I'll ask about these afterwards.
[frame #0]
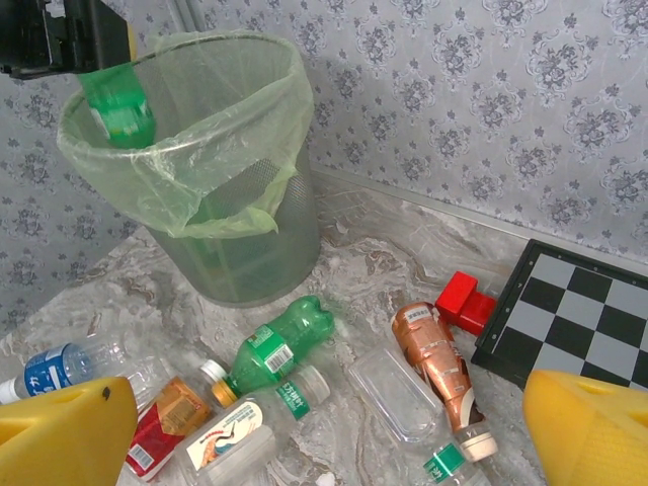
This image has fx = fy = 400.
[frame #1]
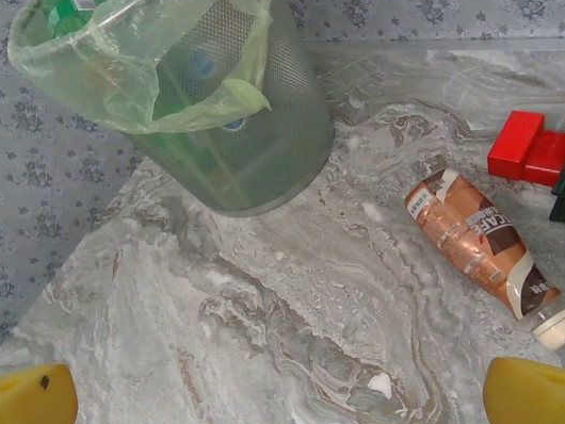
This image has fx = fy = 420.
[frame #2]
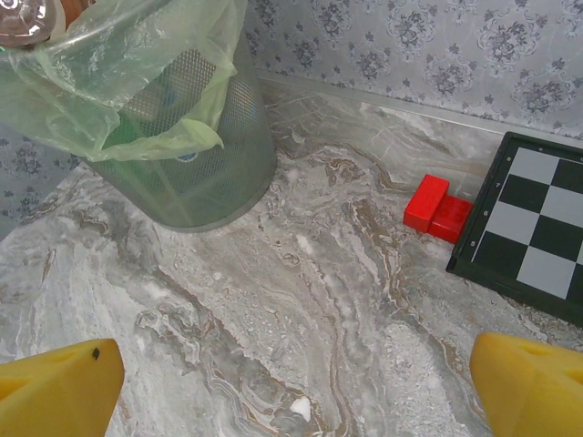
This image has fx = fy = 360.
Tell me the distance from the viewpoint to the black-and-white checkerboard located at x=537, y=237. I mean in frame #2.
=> 13.5 inches.
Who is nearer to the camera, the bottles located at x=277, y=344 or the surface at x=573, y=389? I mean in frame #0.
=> The surface at x=573, y=389.
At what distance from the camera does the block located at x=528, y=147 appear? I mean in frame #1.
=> 15.1 inches.
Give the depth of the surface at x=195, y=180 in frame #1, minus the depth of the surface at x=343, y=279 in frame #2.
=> 2.7 inches.
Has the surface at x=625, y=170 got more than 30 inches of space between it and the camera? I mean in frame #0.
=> No.
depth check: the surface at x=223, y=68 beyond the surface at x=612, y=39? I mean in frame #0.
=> Yes.
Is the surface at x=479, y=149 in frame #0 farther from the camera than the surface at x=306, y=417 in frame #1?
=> Yes.
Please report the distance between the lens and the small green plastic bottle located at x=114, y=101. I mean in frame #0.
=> 16.0 inches.
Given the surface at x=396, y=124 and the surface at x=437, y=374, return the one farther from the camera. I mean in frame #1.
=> The surface at x=396, y=124.
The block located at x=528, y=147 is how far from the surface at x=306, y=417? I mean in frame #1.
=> 12.4 inches.
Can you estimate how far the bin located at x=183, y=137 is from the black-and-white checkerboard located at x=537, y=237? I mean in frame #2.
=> 13.8 inches.
